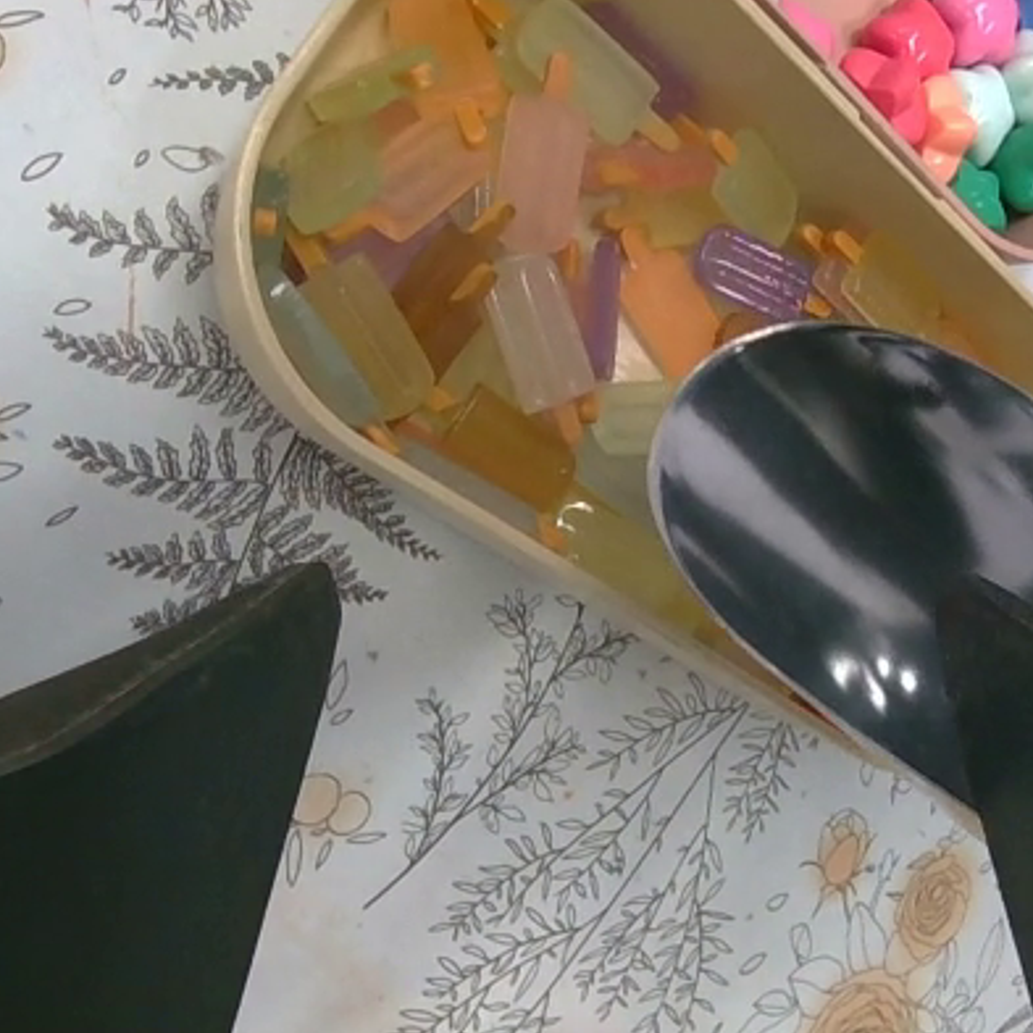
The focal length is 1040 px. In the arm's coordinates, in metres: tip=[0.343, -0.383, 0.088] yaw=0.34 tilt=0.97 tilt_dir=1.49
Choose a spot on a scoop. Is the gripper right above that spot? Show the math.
Scoop: at (839, 466)
Spot straight below the gripper: (632, 594)
Error right in the image: about 0.021 m
Error up in the image: about 0.019 m
Image right, in the arm's axes = (cos(yaw), sin(yaw)) = (cos(0.34), sin(0.34)) = (0.943, 0.333)
Image up, in the arm's axes = (-sin(yaw), cos(yaw)) = (-0.333, 0.943)
Move = error right * image right + error up * image up = 0.021 * (0.943, 0.333) + 0.019 * (-0.333, 0.943) = (0.013, 0.025) m
Goal = tip + move = (0.343, -0.383) + (0.013, 0.025) = (0.356, -0.358) m
Length of the move = sqrt(0.013^2 + 0.025^2) = 0.028 m
Lined up (within 0.02 m)? 0.028 >= 0.02, so no
